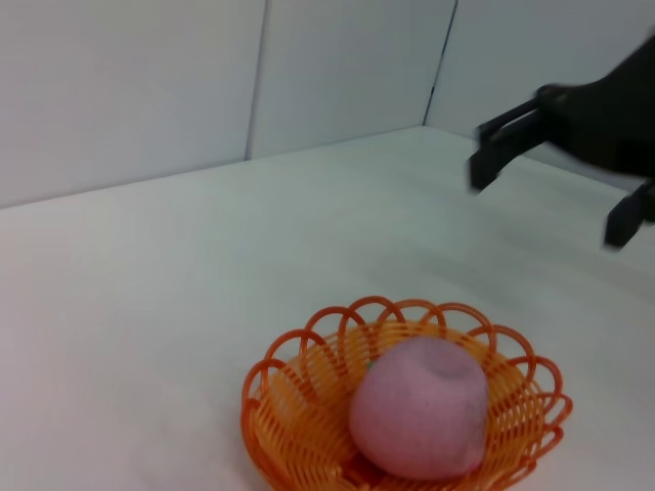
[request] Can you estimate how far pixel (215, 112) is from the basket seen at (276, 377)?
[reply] 33.7 centimeters
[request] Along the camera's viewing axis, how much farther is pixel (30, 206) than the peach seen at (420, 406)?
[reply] 19.2 centimeters
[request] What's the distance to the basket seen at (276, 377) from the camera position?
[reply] 28.4 centimeters
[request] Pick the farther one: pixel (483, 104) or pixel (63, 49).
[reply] Pixel (483, 104)
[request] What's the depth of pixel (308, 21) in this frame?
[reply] 60.6 centimeters
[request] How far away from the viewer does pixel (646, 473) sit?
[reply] 31.6 centimeters
